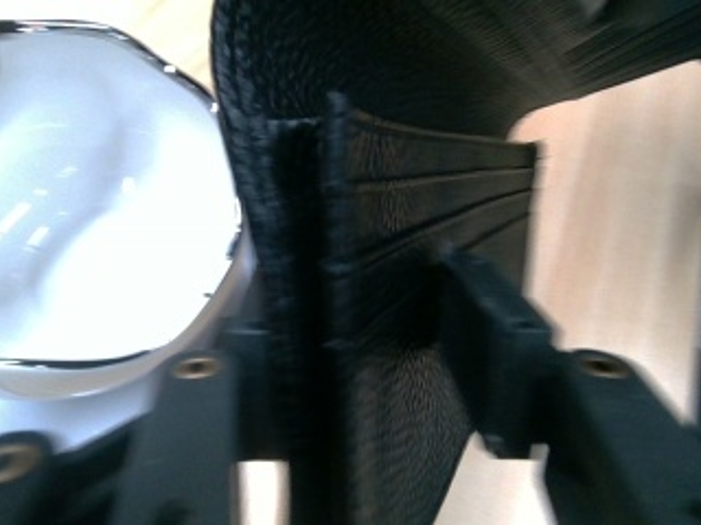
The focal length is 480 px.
* **lens-to-white bowl @ x=23, y=219 distance:** 0.206 m
* **lens-to-spot at x=307, y=414 distance:** 0.085 m
* **lens-to-spot at x=408, y=394 distance:** 0.109 m
